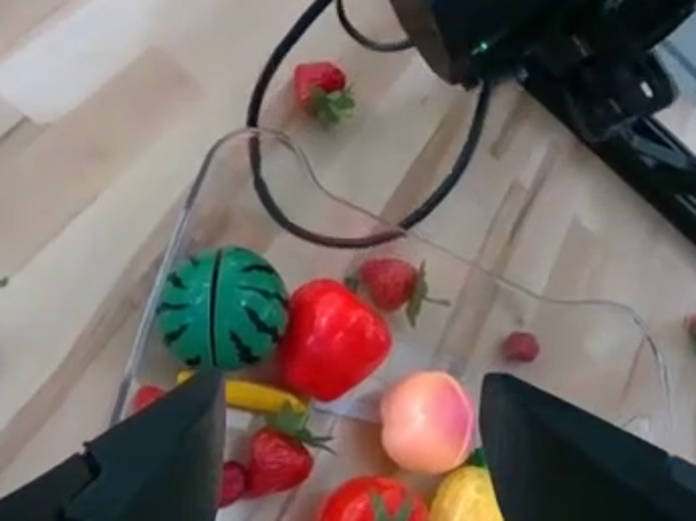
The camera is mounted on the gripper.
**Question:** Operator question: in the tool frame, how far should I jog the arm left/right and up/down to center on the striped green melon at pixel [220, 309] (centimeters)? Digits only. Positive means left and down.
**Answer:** +4, +5

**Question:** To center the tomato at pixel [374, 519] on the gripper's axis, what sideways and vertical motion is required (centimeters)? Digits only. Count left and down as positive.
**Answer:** -2, +14

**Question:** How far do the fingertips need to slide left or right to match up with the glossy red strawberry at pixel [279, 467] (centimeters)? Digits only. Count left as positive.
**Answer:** +2

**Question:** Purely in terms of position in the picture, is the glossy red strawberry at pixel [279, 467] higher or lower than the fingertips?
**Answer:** lower

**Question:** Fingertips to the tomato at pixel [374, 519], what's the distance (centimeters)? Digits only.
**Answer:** 20

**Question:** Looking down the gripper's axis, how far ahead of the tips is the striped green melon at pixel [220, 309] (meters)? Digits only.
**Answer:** 0.17

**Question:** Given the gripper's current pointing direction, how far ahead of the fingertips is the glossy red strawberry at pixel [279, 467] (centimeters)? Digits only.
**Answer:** 16

